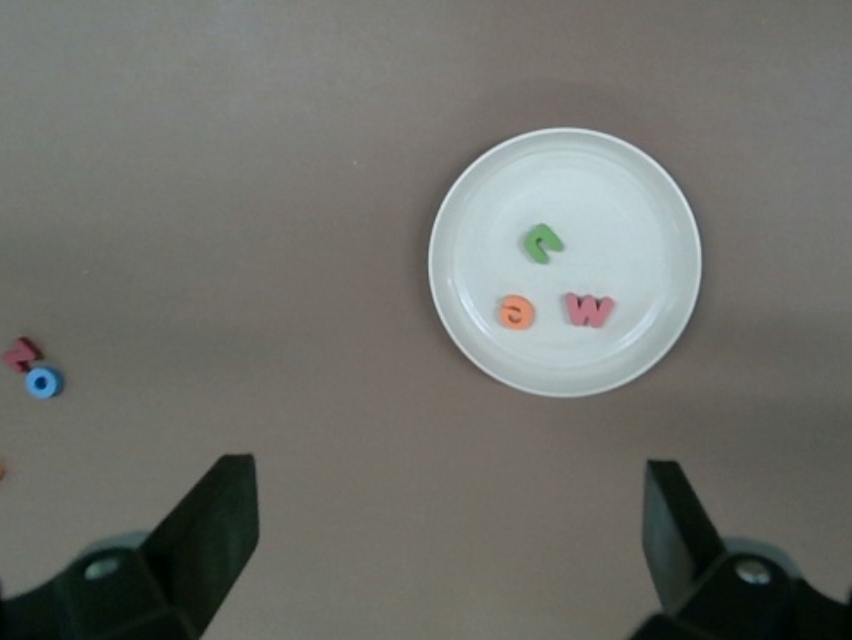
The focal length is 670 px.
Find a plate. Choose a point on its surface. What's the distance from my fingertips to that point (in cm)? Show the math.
Where the fingertips would meet: pixel (456, 474), depth ≈ 16.4 cm
Plate: pixel (623, 246), depth ≈ 49.7 cm
Forward = object depth - fingertip depth = 49.7 - 16.4 = 33.3 cm
Right of the fingertips ≈ 10.3 cm
Down from the fingertips ≈ -5.0 cm
Total distance = √(forward² + right² + down²) = √(33.3² + 10.3² + (-5.0)²) = 35.2 cm
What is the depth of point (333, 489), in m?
0.540
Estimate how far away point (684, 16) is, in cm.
48.3
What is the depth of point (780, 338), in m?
0.506
